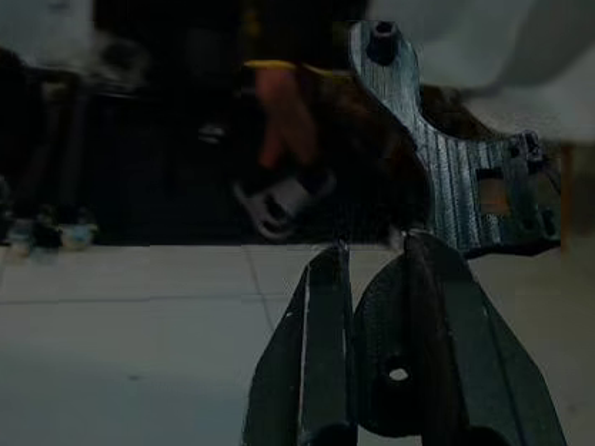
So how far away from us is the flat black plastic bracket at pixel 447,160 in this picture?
131 millimetres.
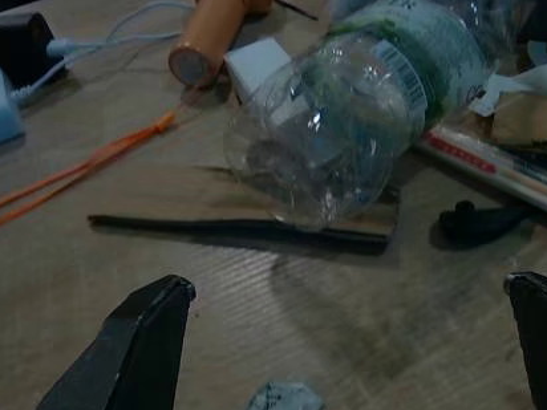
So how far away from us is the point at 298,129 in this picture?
237 millimetres.
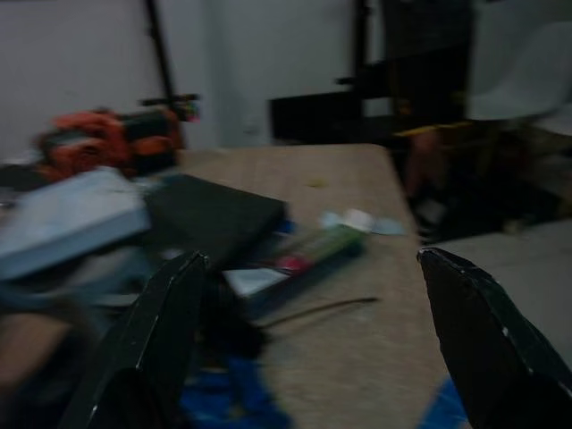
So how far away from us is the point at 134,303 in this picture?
78 millimetres.
